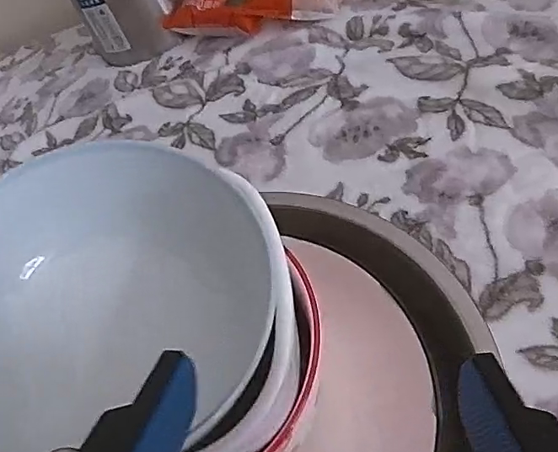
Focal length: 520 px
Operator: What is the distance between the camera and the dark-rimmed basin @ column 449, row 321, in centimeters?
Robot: about 19.7 cm
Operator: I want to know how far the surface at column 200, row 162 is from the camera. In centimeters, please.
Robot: about 17.0 cm
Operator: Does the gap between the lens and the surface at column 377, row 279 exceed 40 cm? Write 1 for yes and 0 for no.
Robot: 0
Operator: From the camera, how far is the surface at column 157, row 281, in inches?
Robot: about 6.8 in
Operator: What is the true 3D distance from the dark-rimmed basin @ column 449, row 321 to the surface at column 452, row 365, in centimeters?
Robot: about 1.9 cm
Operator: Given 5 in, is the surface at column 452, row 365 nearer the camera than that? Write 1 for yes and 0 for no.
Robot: 0
